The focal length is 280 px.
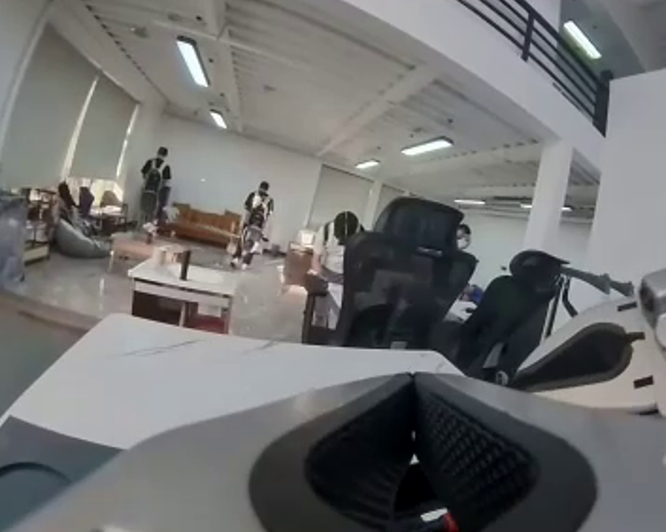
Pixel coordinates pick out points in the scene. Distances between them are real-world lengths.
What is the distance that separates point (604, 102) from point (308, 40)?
3761 mm

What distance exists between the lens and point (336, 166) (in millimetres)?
5385

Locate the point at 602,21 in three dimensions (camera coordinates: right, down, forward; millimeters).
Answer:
(3747, -3658, 2025)

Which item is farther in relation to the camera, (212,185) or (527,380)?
(212,185)

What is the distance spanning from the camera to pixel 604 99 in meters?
2.198

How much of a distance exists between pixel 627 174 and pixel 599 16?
2.772m

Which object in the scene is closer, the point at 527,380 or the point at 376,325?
the point at 527,380

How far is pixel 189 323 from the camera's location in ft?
6.511

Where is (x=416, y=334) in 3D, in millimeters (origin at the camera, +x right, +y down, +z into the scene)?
(328, 289, 1125)

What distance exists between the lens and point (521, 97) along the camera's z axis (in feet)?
5.982

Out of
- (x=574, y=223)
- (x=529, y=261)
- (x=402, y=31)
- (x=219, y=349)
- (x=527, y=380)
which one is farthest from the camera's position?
(x=574, y=223)

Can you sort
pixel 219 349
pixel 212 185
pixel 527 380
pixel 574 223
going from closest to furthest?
pixel 527 380
pixel 219 349
pixel 574 223
pixel 212 185

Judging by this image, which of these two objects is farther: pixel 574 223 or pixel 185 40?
pixel 574 223

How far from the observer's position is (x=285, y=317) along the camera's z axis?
344.8 cm

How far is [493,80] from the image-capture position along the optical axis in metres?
1.734

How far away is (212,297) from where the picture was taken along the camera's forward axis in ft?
5.730

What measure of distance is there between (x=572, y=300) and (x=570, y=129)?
73.56 inches

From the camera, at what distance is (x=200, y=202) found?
545.5 cm

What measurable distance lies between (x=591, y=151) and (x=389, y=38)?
103.10 inches

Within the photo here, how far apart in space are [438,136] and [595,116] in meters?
2.175

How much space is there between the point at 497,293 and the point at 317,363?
933 mm

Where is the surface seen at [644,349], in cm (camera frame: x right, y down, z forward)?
(19.2, 6.3, 11.2)

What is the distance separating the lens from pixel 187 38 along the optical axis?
2.290 m
